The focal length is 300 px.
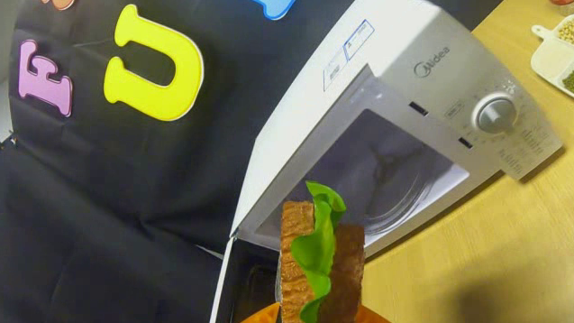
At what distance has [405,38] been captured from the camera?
181mm

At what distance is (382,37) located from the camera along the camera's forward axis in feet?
0.72

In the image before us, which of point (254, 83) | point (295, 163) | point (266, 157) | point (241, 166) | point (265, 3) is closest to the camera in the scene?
point (295, 163)

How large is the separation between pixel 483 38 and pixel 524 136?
349 millimetres

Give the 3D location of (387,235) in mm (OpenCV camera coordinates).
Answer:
(158, 131, 420)

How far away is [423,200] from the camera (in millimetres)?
370

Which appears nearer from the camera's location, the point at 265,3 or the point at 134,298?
the point at 265,3

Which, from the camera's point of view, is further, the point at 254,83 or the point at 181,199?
the point at 181,199

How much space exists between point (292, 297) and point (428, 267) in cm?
33.8

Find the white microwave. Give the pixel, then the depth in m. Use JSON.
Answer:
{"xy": [423, 78], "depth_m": 0.196}

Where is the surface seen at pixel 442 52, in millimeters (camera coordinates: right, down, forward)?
(112, -93, 176)

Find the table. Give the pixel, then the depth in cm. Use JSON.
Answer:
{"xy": [523, 249], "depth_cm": 22.7}

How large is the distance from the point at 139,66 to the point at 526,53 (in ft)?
2.69

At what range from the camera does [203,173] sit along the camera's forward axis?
82.8 centimetres

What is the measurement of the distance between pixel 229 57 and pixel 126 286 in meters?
0.99

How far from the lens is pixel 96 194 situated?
0.91 m

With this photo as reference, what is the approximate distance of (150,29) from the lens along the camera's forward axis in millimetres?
561

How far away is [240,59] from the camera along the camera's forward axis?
0.61m

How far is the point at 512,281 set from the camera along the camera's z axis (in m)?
0.22
